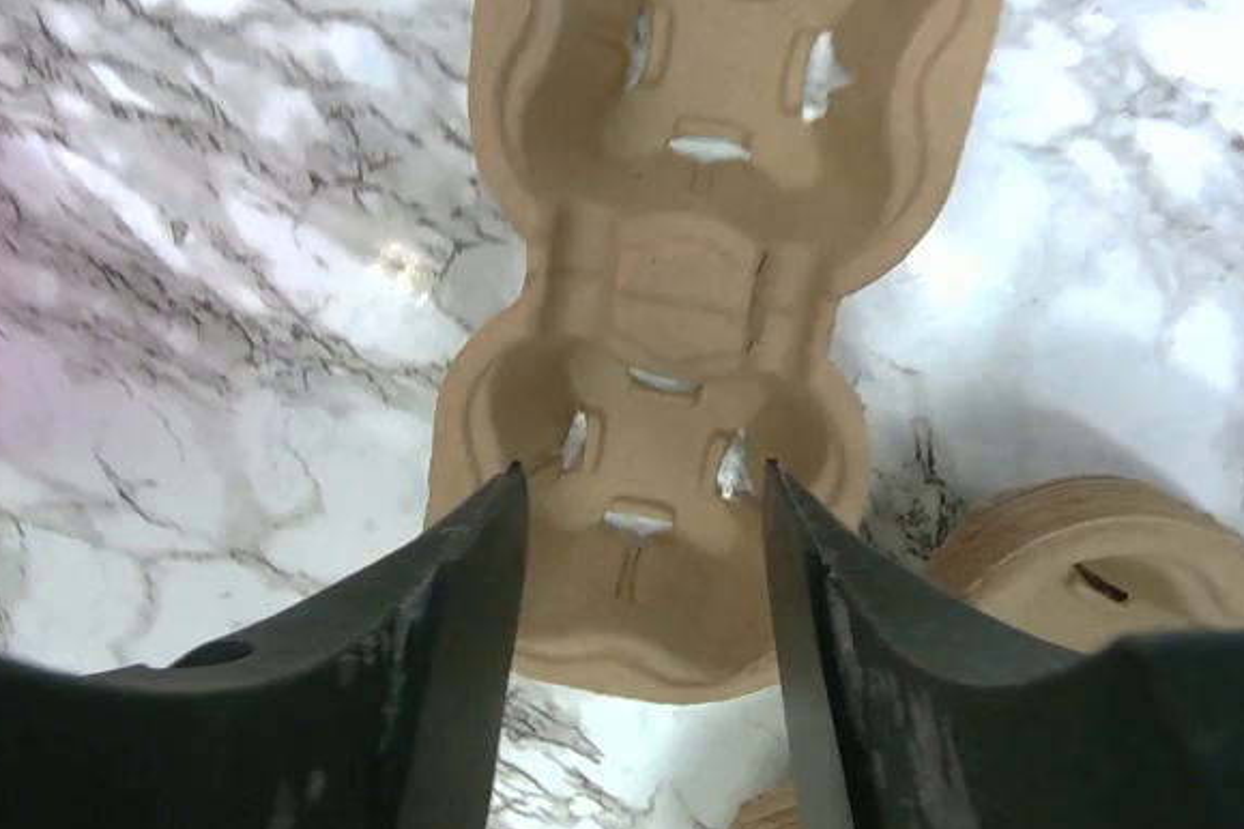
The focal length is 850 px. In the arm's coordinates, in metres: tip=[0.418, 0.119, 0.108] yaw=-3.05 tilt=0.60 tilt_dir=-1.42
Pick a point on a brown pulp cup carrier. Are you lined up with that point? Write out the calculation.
Brown pulp cup carrier: pixel (669, 323)
Where the gripper would land, going straight down: (668, 360)
Gap right in the picture ≈ 0.002 m
Gap up in the picture ≈ 0.021 m
Picture right, in the arm's axes = (cos(yaw), sin(yaw)) = (cos(-3.05), sin(-3.05)) = (-0.996, -0.091)
Picture up, in the arm's axes = (-sin(yaw), cos(yaw)) = (0.091, -0.996)
Move = gap right × picture right + gap up × picture up = 0.002 × (-0.996, -0.091) + 0.021 × (0.091, -0.996) = (0.000, -0.021) m
New position = tip + move = (0.418, 0.119) + (0.000, -0.021) = (0.418, 0.098) m
Length of the move = √(0.000² + (-0.021)²) = 0.021 m
Lined up (within 0.02 m)? 0.021 ≥ 0.02, so no
